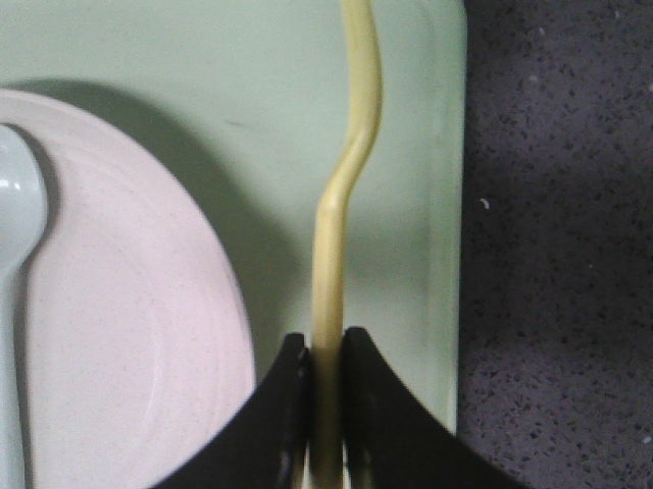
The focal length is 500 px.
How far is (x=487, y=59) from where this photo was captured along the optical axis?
183 mm

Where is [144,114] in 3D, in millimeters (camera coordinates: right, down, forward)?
(-69, -45, 194)

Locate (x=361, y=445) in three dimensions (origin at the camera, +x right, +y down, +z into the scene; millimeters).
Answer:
(6, 35, 82)

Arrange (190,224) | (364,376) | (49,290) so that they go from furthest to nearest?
(49,290) > (190,224) > (364,376)

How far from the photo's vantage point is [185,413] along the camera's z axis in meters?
0.189

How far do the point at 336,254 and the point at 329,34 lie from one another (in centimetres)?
10.7

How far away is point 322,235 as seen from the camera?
114 mm

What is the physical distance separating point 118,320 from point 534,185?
162 mm

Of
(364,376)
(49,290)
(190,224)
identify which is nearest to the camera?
(364,376)

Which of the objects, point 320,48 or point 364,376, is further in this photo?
point 320,48

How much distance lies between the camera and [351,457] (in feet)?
0.323

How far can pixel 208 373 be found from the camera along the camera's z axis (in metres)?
0.187

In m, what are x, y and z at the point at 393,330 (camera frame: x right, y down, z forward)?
(0.026, 0.036, 0.184)

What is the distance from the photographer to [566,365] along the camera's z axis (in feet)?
0.588

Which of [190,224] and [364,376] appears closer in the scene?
[364,376]

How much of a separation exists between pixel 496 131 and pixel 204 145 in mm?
108

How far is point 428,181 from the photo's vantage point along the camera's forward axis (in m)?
0.182

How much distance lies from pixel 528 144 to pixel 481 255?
4.3 cm

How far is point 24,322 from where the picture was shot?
0.637 feet

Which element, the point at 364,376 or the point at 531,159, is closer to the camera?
the point at 364,376

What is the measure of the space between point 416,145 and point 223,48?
81mm

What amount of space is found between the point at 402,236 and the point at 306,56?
7.6 centimetres

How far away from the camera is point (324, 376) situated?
103mm
